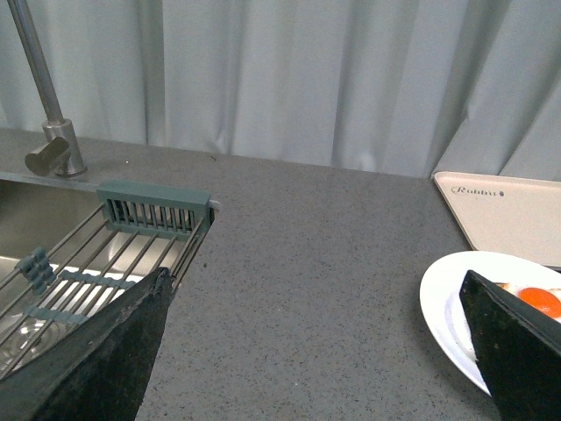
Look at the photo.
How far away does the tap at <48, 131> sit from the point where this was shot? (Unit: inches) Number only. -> 22.6
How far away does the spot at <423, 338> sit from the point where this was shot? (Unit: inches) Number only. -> 14.8
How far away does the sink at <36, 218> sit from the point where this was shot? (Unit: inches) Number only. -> 22.7
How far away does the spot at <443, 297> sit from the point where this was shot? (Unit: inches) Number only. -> 15.8
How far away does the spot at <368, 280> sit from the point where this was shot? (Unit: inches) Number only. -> 17.6
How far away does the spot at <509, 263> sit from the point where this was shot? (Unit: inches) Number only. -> 17.5
